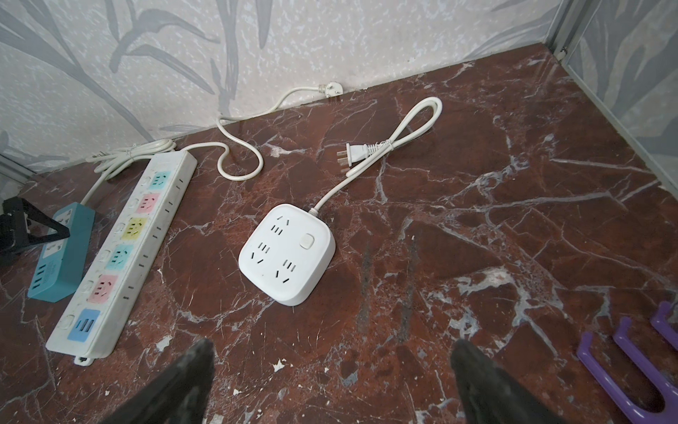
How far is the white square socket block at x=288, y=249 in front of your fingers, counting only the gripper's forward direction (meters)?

About 0.169 m

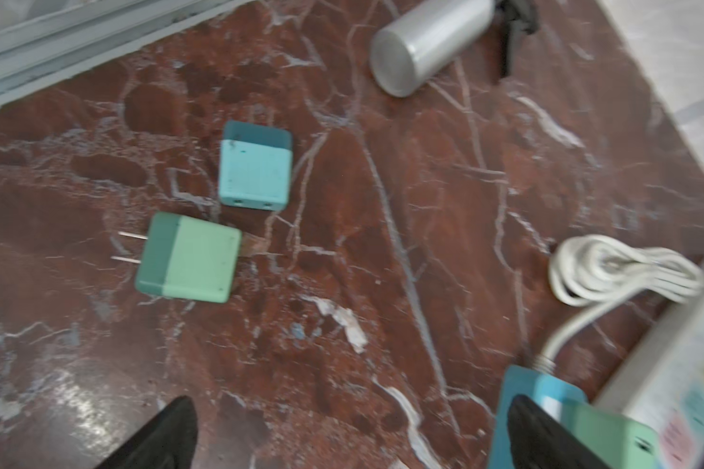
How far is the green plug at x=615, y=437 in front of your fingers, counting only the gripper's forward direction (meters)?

About 0.061 m

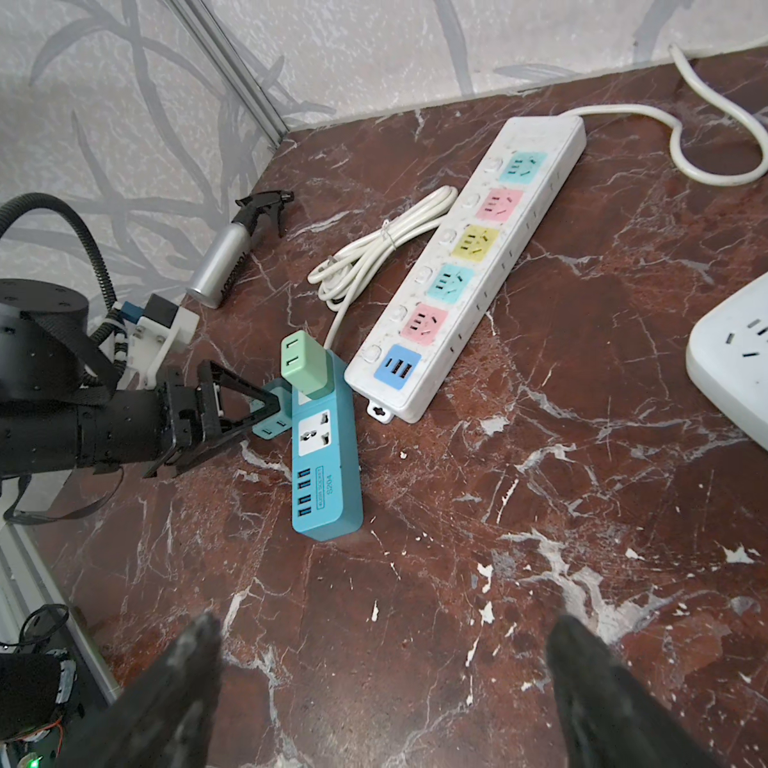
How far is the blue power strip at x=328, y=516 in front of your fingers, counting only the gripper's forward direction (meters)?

About 0.198 m

